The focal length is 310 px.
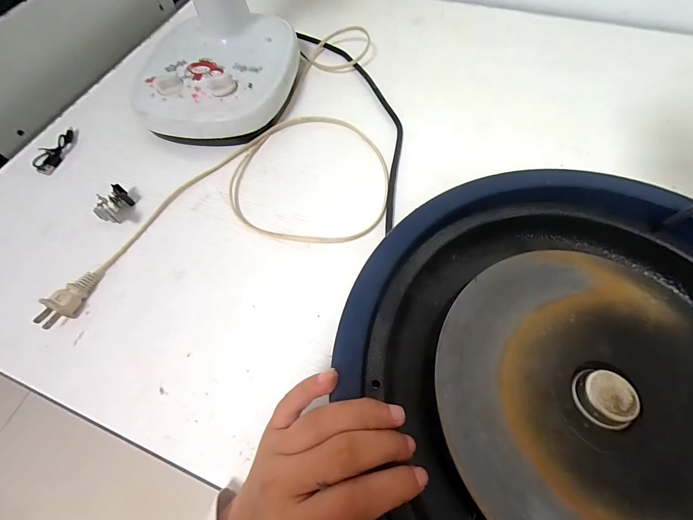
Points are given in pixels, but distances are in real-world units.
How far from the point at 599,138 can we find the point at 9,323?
686 millimetres

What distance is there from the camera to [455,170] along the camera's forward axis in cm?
35.2

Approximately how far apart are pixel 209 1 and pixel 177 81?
105 millimetres

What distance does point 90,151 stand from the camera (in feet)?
1.254

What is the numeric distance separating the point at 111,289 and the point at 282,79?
29.5 cm

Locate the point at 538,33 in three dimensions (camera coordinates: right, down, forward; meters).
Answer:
(0.275, -0.326, 0.447)

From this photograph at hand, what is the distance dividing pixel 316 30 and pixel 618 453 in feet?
1.975

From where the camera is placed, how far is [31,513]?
3.339ft

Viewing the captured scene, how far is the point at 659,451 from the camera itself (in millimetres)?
164

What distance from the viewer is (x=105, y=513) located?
121.2 centimetres

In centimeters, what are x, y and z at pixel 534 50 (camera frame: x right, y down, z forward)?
(26.1, -29.1, 43.3)

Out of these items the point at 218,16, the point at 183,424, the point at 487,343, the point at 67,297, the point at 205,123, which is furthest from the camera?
the point at 218,16

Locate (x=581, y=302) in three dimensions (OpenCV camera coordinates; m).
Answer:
(0.150, 0.027, 0.199)

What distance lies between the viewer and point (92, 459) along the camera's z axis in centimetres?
115.7

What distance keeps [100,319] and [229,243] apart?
132 mm

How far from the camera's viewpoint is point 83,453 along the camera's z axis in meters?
1.120

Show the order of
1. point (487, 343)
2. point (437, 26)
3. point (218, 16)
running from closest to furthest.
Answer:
point (487, 343)
point (218, 16)
point (437, 26)

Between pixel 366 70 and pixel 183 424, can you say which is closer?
pixel 183 424

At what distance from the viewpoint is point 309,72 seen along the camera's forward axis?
1.415 ft

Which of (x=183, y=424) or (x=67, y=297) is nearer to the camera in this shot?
(x=183, y=424)

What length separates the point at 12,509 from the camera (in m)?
0.971

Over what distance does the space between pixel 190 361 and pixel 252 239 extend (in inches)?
4.90

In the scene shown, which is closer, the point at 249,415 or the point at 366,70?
the point at 249,415
